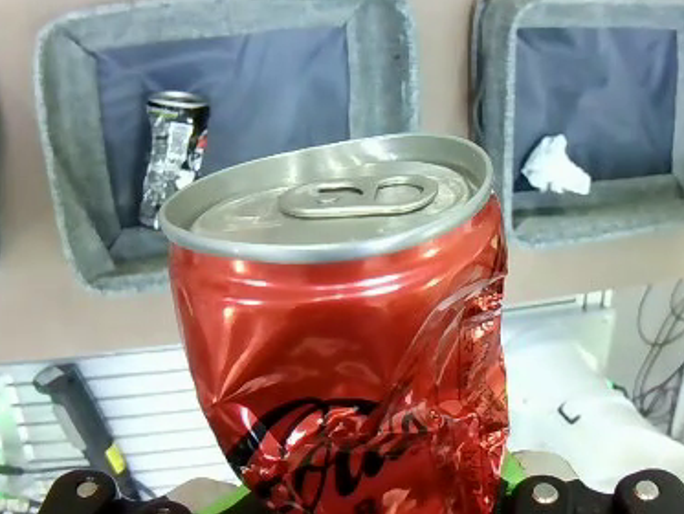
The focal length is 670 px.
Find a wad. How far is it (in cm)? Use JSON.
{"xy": [556, 166], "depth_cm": 61.1}
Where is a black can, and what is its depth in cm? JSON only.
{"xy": [171, 156], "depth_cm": 51.2}
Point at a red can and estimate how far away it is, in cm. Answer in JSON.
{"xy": [354, 373], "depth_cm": 9.2}
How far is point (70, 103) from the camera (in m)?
0.501
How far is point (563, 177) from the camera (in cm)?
61.3
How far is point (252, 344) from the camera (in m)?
0.088
